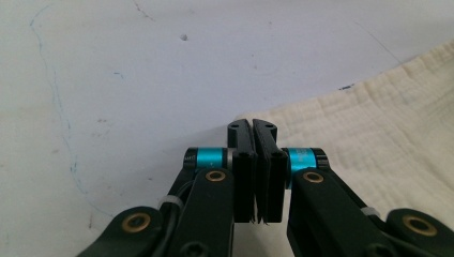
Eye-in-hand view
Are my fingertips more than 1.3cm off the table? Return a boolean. True.
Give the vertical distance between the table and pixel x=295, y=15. Its height is 0.0cm.
